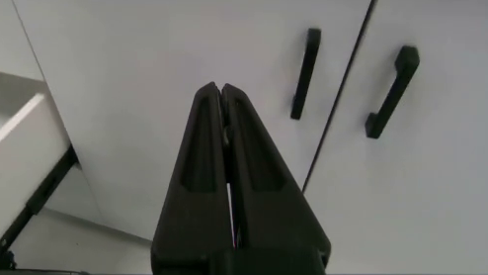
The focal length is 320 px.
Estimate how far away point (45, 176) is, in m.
0.543
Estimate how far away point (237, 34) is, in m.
0.310
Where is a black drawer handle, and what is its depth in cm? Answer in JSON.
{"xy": [408, 59], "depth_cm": 24.9}
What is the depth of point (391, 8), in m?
0.253
